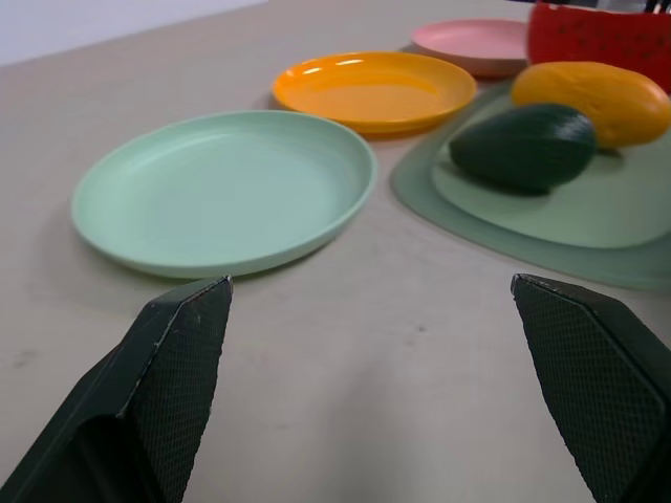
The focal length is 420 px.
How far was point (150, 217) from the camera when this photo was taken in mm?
262

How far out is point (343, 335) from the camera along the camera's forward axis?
0.193 metres

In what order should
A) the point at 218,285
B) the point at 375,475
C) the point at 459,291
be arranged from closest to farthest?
the point at 218,285 < the point at 375,475 < the point at 459,291

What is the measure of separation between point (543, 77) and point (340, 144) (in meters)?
0.163

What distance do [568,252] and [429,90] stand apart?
24.9 cm

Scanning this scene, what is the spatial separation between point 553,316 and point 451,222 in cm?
17.4

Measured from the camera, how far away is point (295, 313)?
203 mm

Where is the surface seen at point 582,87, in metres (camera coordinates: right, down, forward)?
(0.177, -0.119, 0.291)

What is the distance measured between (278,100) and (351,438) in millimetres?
305

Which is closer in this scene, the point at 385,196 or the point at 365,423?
the point at 365,423

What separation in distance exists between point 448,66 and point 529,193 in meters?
0.218

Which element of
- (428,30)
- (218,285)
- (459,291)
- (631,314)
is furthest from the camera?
(428,30)

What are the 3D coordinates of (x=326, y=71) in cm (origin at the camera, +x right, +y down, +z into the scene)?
(-1.0, -19.7, 44.3)

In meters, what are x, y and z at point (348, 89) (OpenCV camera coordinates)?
(0.013, -0.168, 0.422)

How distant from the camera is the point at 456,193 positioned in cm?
27.3

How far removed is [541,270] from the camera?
221mm

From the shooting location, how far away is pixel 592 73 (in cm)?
29.2

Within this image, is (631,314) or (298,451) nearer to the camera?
(631,314)

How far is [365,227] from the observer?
0.253 meters

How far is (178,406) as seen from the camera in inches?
2.77

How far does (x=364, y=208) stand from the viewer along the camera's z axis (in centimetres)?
26.8

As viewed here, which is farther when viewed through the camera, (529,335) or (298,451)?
(298,451)

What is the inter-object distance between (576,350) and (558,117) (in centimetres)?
21.2
